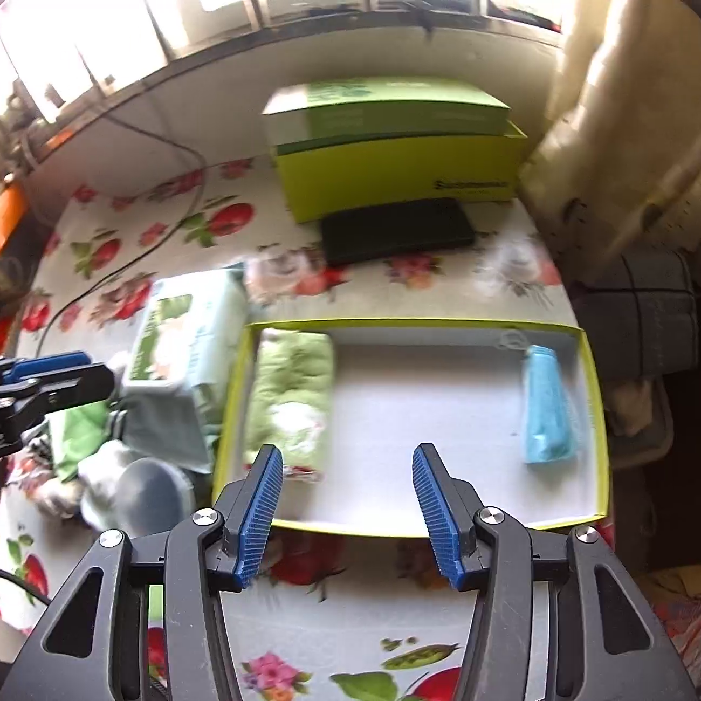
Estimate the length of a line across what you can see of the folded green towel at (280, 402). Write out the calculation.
Actual span ≈ 6.1 cm
Edges: (249, 399), (330, 409)
Apparent span = √((330 - 249)² + (409 - 399)²) = 82 px
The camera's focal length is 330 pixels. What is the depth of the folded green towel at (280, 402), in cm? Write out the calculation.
Distance = focal length · actual span / apparent span = 330 · 6.1 / 82 = 24.5 cm
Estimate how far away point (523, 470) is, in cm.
21.7
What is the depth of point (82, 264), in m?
0.42
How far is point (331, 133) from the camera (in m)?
0.26
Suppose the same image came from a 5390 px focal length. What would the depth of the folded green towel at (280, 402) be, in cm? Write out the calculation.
Distance = focal length · actual span / apparent span = 5390 · 6.1 / 82 = 401.0 cm
